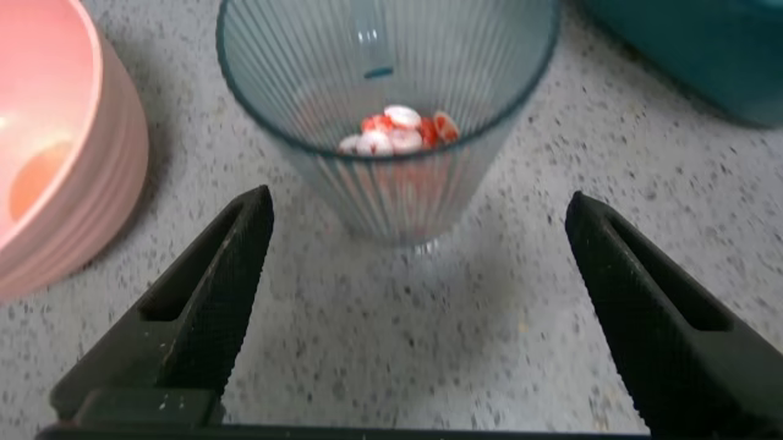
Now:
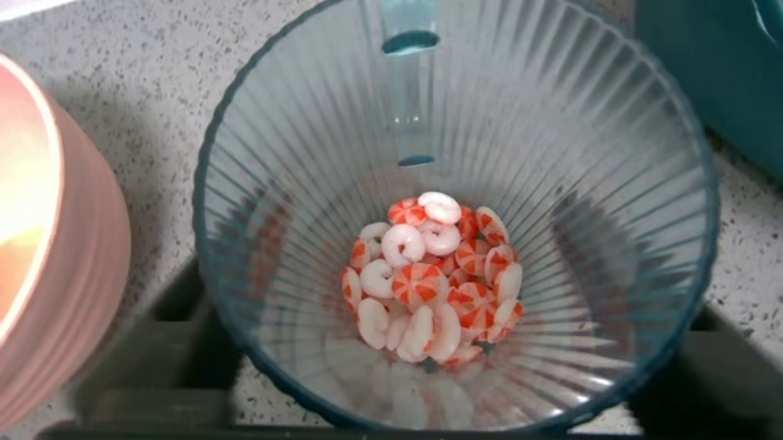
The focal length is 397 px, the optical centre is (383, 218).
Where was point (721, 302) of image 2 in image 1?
[632, 176]
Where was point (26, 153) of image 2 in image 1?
[53, 73]
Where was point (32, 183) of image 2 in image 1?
[58, 102]
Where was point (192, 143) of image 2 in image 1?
[194, 72]
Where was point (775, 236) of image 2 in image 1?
[676, 124]
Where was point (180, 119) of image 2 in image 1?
[182, 53]
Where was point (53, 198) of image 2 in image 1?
[95, 75]
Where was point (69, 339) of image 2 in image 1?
[107, 198]
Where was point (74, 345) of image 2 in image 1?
[110, 206]
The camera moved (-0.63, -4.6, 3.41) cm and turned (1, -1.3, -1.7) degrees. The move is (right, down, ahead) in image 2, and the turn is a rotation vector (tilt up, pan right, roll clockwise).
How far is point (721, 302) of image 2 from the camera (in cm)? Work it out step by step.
Same point in image 1: (632, 176)
Lens distortion: small
Corrected for the turn = (632, 176) rotated by (-1, 1.3, 1.7) degrees = (645, 190)
Disparity in y = 190 − 302 = -112 px
Pixels from centre = 190 − 218 = -28 px
Depth = (focal length × move down − pixels from centre × move ahead) / disparity = (397 × (-4.6) − (-28) × 3.41) / (-112) = (-1826.2 − (-95.48)) / (-112) = -1730.72 / (-112) = 15.5 cm
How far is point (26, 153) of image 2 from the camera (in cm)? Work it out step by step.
Same point in image 1: (53, 73)
Lens distortion: small
Corrected for the turn = (53, 73) rotated by (-1, 1.3, 1.7) degrees = (74, 74)
Disparity in y = 74 − 153 = -79 px
Pixels from centre = 74 − 218 = -144 px
Depth = (focal length × move down − pixels from centre × move ahead) / disparity = (397 × (-4.6) − (-144) × 3.41) / (-79) = (-1826.2 − (-491.04)) / (-79) = -1335.16 / (-79) = 16.9 cm
